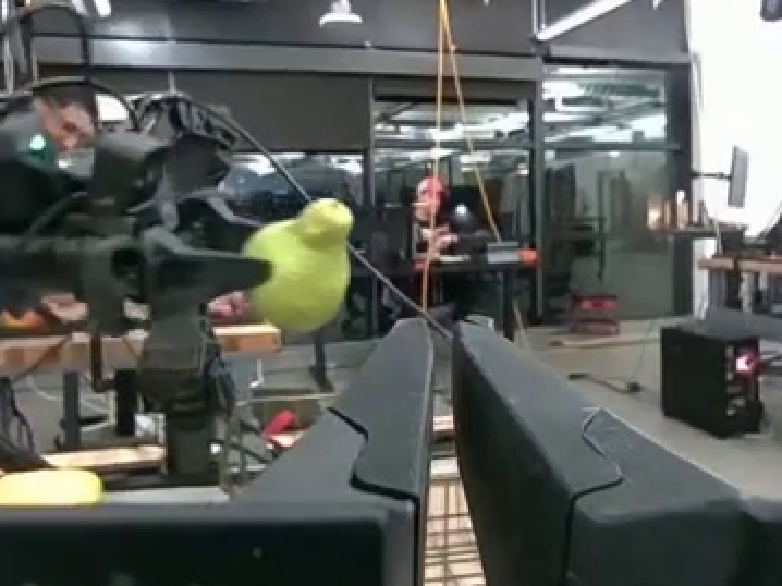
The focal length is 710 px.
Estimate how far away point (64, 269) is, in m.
0.474
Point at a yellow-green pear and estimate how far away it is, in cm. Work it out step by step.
Position in the image: (299, 242)
Opposite edges: (297, 216), (297, 332)
Span in the image = 332 - 216 = 116 px
Physical span ≈ 7.6 cm
Distance = focal length * physical span / span in the image = 710 * 7.6 / 116 = 46.5 cm
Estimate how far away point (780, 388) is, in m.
3.499
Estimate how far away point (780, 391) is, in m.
3.499
